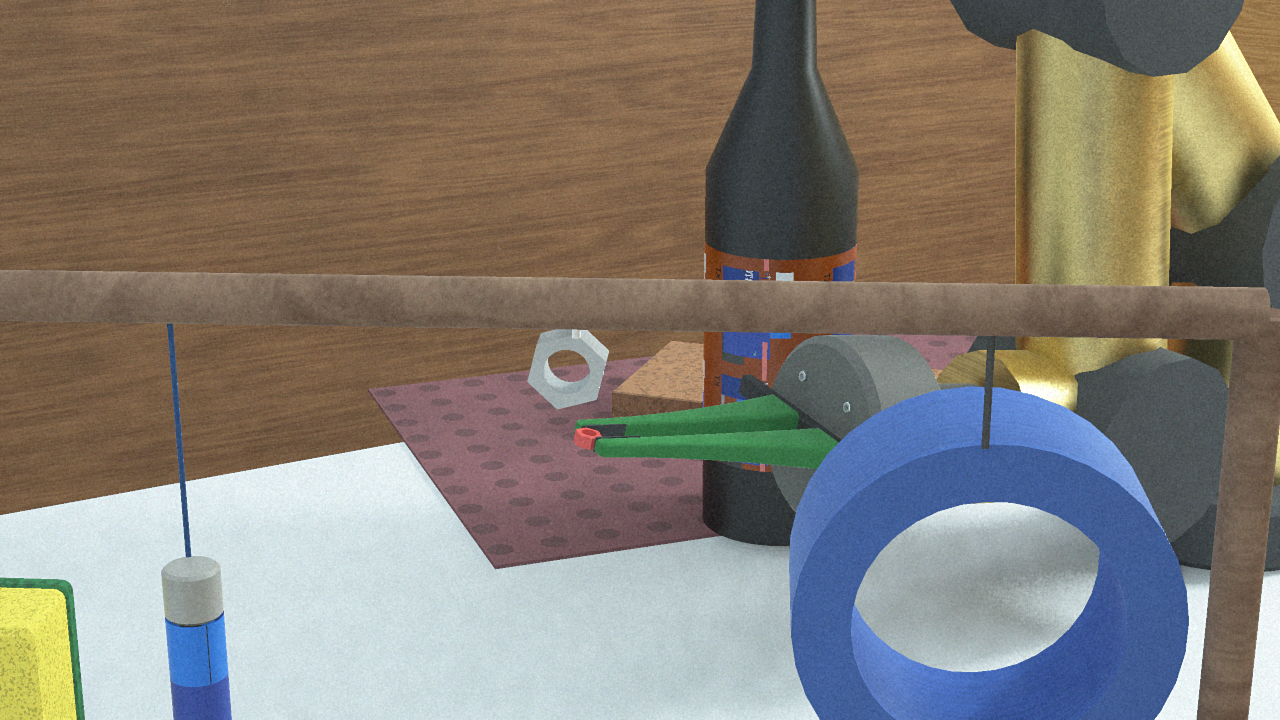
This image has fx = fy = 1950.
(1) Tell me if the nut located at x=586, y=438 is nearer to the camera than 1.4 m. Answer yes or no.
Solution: yes
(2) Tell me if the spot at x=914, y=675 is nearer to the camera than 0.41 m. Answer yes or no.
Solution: no
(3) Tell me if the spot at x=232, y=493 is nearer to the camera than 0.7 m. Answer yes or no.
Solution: no
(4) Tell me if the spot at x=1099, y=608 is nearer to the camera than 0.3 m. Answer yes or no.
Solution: no
